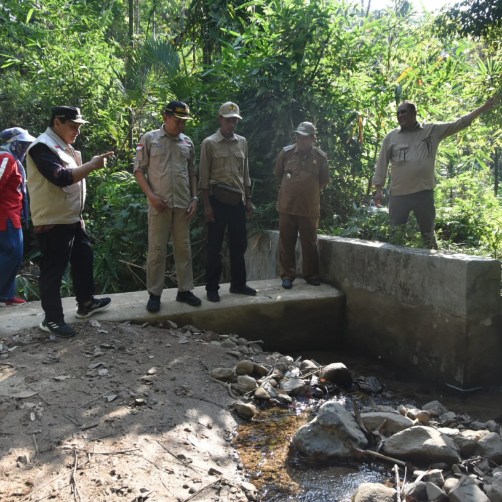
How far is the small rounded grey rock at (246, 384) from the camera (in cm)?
383.4
